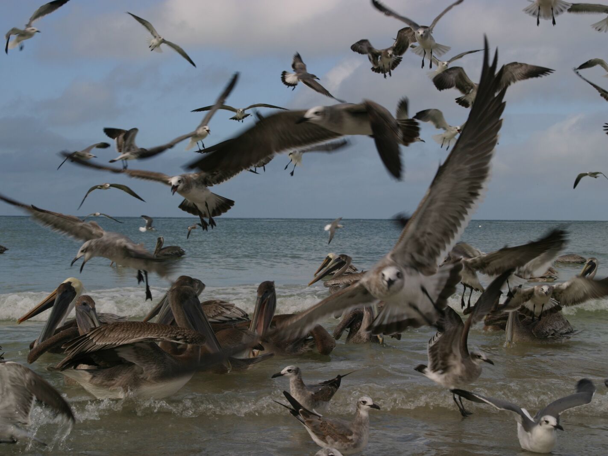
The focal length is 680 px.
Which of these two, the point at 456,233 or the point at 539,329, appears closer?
the point at 456,233

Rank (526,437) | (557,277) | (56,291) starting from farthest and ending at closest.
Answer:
(557,277)
(56,291)
(526,437)

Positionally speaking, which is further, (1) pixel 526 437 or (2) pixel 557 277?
(2) pixel 557 277

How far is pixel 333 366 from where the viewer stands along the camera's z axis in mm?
7099

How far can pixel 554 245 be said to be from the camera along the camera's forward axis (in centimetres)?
555

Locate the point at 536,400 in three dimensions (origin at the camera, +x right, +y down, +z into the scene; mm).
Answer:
(1994, 1484, 5882)

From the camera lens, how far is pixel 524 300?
320 inches

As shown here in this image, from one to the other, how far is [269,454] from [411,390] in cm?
178

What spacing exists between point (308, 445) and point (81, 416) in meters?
1.79

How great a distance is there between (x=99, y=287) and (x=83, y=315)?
7.37m

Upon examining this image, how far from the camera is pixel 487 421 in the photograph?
5.35 metres

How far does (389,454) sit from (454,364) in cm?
112

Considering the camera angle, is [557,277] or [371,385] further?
[557,277]

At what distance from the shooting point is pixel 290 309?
1155 cm

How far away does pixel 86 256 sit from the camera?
734cm

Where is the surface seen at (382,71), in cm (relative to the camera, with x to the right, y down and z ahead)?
(142, -285, 1241)

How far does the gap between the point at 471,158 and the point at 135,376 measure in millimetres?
3043

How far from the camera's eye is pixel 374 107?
5.71 metres

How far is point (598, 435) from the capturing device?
505 cm

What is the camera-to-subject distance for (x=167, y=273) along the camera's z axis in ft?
23.9

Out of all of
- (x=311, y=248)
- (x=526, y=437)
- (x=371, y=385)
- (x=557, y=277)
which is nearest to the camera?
(x=526, y=437)

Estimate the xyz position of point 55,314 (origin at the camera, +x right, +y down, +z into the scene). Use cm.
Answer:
(-257, 89, 700)

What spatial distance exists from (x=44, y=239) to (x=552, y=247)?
3229cm
